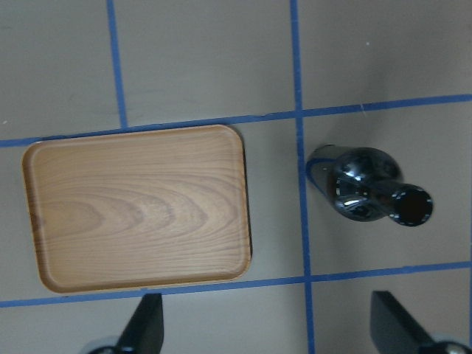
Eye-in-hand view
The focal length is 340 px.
**Question:** In a left-right flipped copy of this image, is the bottle located at (x=359, y=180) to the right or left of the gripper?
**Answer:** Left.

**Question:** If someone wants to set a spoon beside the bottle located at (x=359, y=180) on the same side as the gripper, which side, right or left, in the camera's view should they use?
**Answer:** Left.

**Question:** With sorted(objs, key=lambda o: o.x), would the tray located at (x=133, y=209) appear after or before a detection at the image's centre column?
**Answer:** Before.

